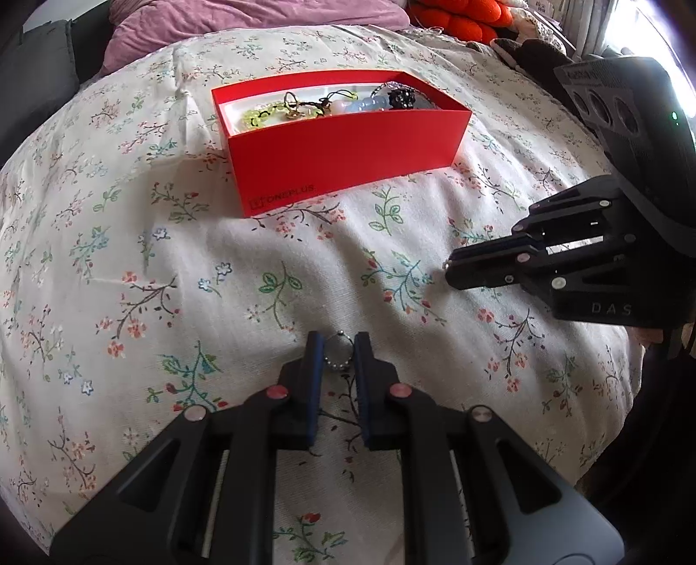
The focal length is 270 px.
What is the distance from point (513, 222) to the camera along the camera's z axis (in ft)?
0.575

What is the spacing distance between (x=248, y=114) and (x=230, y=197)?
2.30 inches

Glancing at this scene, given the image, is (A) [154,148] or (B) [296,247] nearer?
(B) [296,247]

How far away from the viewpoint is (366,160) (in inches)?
6.27

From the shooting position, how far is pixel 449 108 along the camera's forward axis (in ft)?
0.575

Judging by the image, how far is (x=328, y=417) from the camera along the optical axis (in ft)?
0.342

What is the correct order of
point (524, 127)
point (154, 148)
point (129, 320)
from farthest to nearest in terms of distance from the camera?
point (524, 127) → point (154, 148) → point (129, 320)

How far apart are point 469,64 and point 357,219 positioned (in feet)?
1.675

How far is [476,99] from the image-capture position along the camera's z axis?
0.309 meters

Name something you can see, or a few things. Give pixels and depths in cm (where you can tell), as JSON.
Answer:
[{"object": "open red cardboard box", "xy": [348, 147], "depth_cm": 14.4}, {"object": "flower-printed white bedspread", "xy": [174, 269], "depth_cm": 12.7}, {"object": "small silver beaded ring", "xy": [339, 353]}]

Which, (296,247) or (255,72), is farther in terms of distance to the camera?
(255,72)

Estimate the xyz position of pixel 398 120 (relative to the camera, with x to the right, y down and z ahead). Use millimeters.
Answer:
(38, -94, 141)

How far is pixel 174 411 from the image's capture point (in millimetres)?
94

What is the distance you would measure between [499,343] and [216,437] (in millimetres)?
142

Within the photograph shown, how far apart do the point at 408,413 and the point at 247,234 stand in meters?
0.122

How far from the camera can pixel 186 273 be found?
0.128 meters

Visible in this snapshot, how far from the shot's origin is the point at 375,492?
0.281 ft

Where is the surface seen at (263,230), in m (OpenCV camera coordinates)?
(-0.041, -0.024, 0.146)
